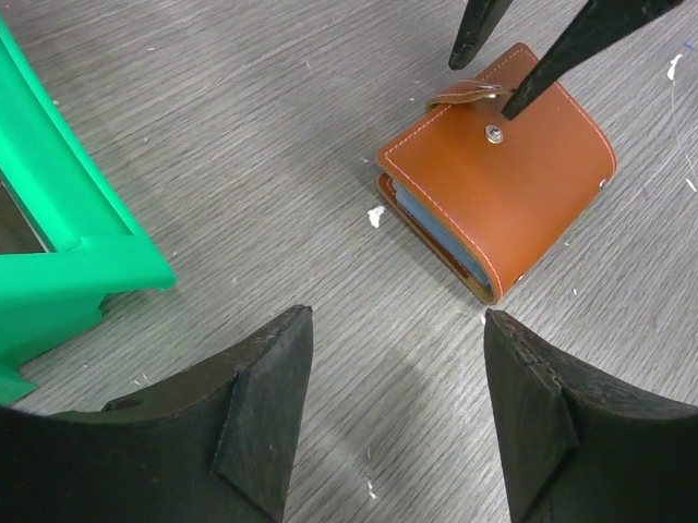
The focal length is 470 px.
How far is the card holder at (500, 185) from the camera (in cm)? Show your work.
Actual span: about 8.1 cm
Opposite edges: (432, 100), (562, 233)
Span in pixels = sqrt((562 - 432)^2 + (233 - 100)^2) = 186 px
Depth = focal length * actual span / span in pixels = 470 * 8.1 / 186 = 20.5 cm
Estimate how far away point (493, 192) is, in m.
0.20
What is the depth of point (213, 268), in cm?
17.4
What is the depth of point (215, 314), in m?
0.17
